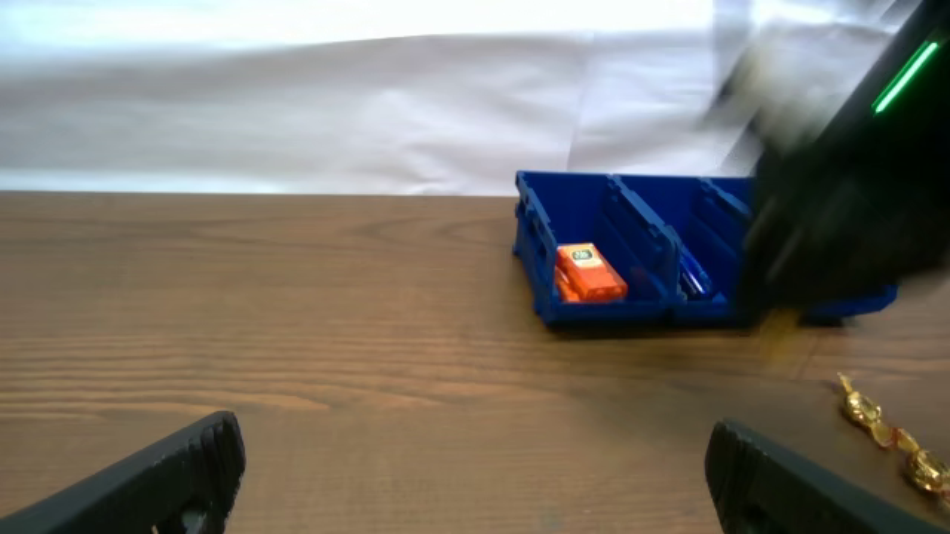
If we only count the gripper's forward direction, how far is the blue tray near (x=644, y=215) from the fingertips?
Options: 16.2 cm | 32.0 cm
32.0 cm
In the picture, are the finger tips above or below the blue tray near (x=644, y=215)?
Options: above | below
below
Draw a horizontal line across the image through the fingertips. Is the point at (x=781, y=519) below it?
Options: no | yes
yes
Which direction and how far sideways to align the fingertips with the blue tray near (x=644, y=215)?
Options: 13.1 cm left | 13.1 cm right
13.1 cm right
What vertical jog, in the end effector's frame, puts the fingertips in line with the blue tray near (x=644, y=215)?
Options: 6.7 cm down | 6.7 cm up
6.7 cm down
